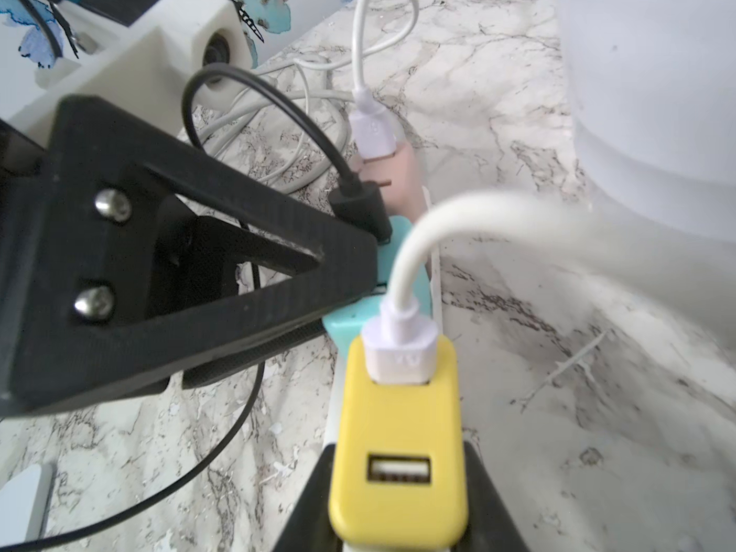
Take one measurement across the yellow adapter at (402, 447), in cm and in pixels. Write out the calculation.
Real span ≈ 2.5 cm
Edge pixels: (336, 448), (462, 447)
Span in pixels = √((462 − 336)² + (448 − 447)²) = 126 px
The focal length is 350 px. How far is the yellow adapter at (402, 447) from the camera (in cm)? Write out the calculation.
Distance from the camera = focal length × real span ÷ span in pixels = 350 × 2.5 ÷ 126 = 6.9 cm
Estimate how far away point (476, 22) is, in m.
0.328
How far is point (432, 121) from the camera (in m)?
0.269
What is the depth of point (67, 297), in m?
0.071
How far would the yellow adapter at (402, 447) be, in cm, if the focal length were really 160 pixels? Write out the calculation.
Distance from the camera = focal length × real span ÷ span in pixels = 160 × 2.5 ÷ 126 = 3.2 cm
